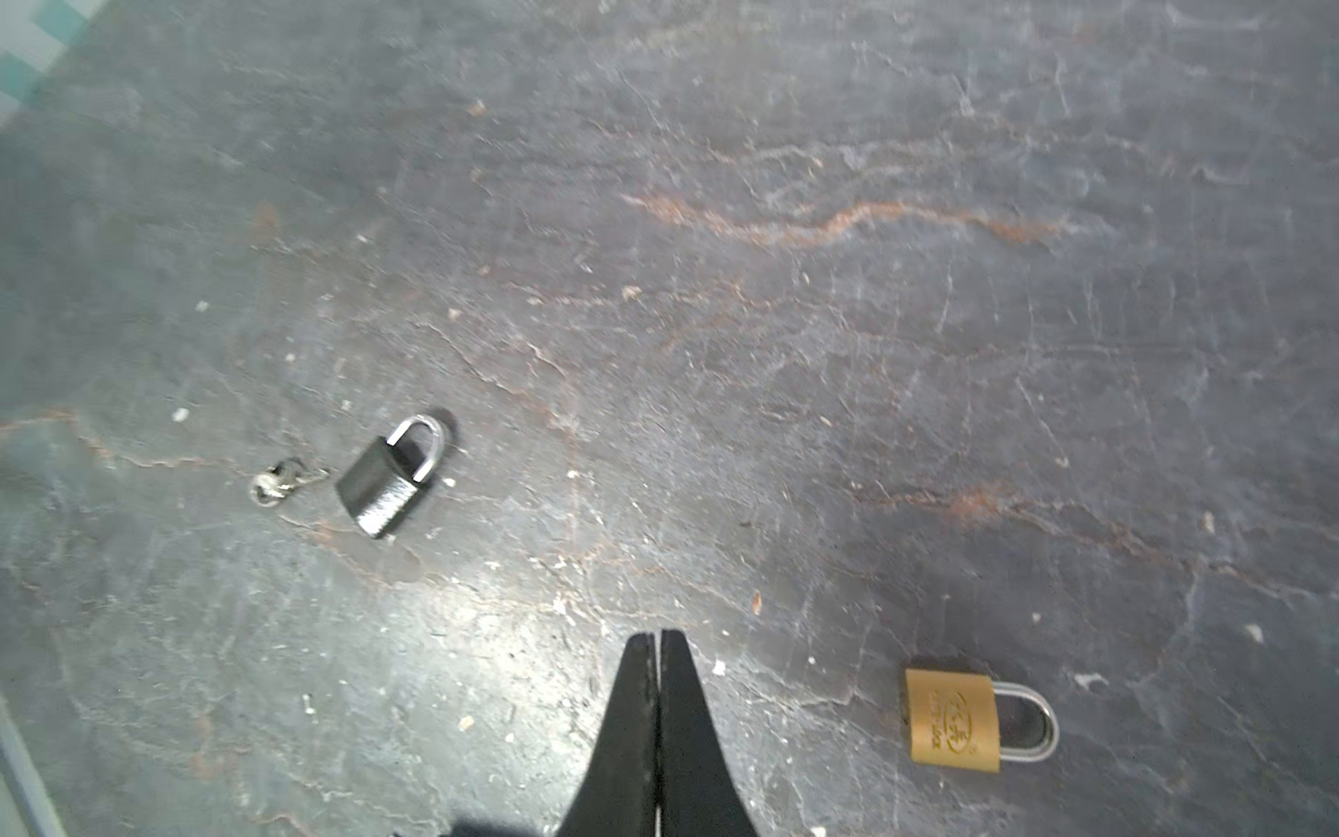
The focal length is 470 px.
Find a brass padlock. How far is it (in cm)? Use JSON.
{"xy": [950, 702], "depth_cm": 14.3}
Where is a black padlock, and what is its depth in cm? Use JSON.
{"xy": [379, 486], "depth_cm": 20.1}
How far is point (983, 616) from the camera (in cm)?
15.5
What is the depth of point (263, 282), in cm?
26.2
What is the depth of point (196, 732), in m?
0.21
